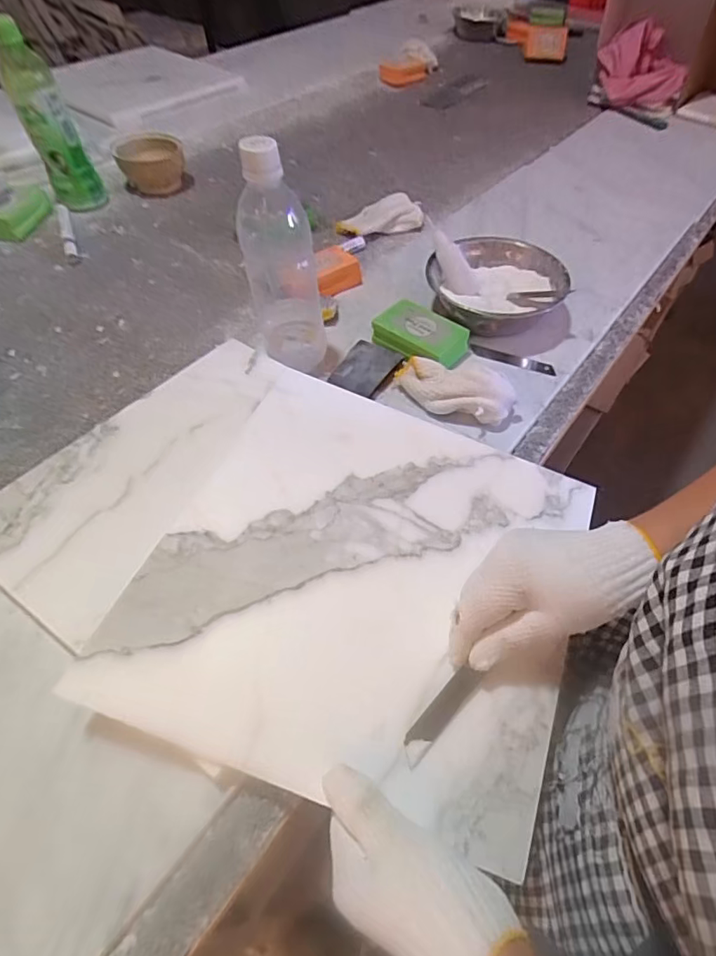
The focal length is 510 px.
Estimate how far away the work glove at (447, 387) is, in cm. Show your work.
Endpoints: (394, 378), (515, 402)
Real size ~ 12.4 cm
Apparent size = sqrt((515 - 394)**2 + (402 - 378)**2) = 123 px
Distance from the camera = focal length * real size / apparent size = 510 * 12.4 / 123 = 51.4 cm
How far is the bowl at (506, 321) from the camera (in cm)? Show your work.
Endpoints: (426, 282), (570, 282)
Real size ~ 17.4 cm
Apparent size = 570 - 426 = 144 px
Distance from the camera = focal length * real size / apparent size = 510 * 17.4 / 144 = 61.6 cm
